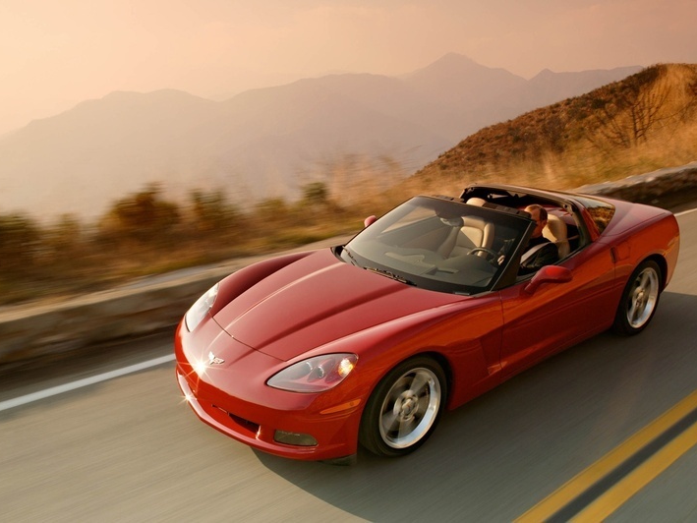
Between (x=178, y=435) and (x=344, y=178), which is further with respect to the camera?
(x=344, y=178)

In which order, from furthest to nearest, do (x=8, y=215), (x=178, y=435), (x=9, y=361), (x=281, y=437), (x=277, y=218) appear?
(x=277, y=218), (x=8, y=215), (x=9, y=361), (x=178, y=435), (x=281, y=437)

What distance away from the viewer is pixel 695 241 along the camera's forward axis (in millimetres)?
8051

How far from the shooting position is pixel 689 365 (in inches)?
189

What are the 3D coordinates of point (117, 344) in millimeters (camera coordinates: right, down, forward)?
(-1797, 646, 5327)

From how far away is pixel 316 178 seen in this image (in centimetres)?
985

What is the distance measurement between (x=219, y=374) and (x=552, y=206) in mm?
3179

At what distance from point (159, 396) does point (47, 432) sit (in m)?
0.69

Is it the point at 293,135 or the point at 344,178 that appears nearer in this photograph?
the point at 344,178

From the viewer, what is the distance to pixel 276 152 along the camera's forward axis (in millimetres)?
10428

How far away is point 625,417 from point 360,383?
181cm

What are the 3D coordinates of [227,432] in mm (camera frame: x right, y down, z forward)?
(-607, 857, 3434)

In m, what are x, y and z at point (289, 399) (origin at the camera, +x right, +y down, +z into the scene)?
(-0.28, 0.67, 3.29)

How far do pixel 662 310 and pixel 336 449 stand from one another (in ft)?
12.5

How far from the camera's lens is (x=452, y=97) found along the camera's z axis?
39834mm

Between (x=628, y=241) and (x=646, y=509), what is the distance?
2.33 meters

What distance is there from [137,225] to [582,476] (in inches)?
230

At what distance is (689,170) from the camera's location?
1092 cm

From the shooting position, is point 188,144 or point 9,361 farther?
point 188,144

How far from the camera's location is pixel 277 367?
3.44 metres

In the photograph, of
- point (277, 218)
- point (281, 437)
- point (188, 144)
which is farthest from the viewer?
point (188, 144)

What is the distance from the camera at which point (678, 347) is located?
5106mm

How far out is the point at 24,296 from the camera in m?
6.19
